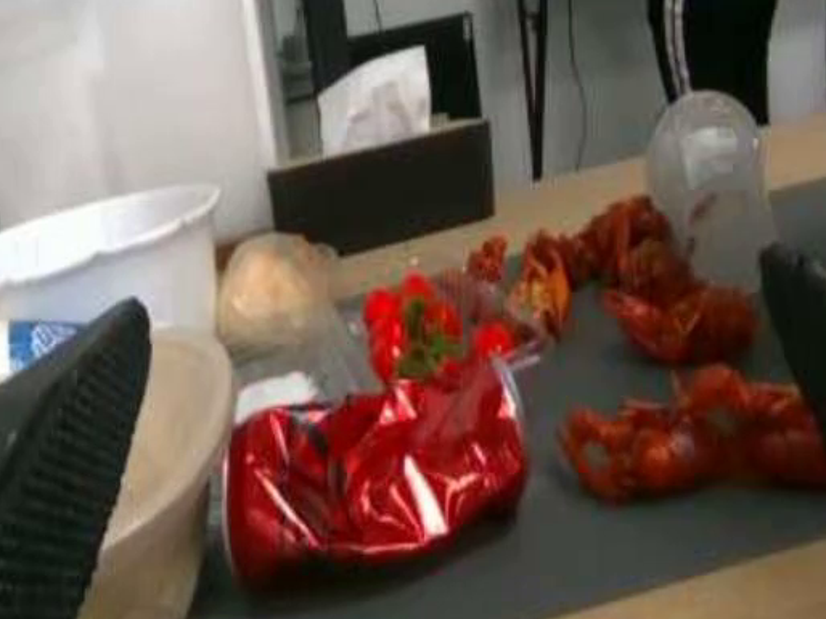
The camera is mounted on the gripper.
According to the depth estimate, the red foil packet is 13.2 inches from the camera.
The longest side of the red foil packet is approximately 4.9 inches.
